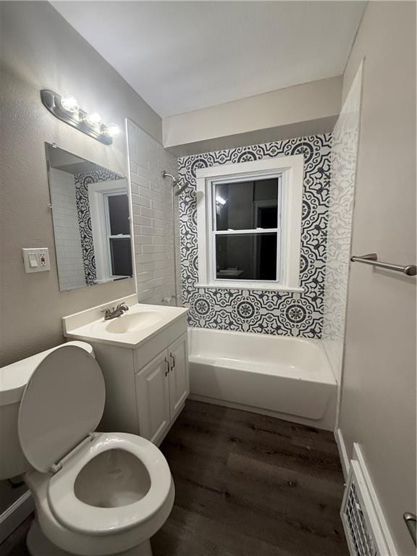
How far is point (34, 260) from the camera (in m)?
1.10
